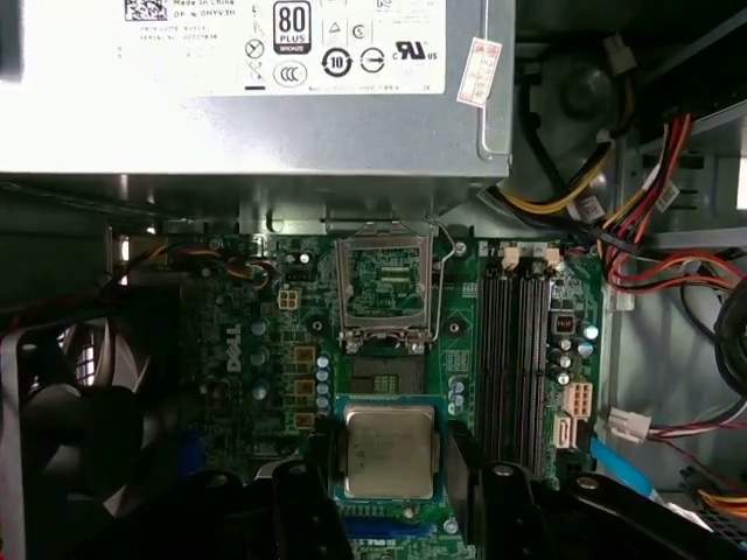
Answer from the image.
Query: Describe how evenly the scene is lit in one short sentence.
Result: The lighting is uneven, with a bright, washed-out label at the top and dark areas at the left and bottom.
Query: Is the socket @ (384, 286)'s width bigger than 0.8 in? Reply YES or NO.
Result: YES
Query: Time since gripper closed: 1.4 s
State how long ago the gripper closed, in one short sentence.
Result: The gripper closed 1.4 seconds ago.
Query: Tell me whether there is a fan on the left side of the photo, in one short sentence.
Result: Yes, there is a fan on the left side.
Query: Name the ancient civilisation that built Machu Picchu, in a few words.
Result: The Inca civilisation
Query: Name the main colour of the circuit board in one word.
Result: Green
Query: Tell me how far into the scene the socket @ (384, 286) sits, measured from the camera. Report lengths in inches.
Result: Approximately 9.9 in
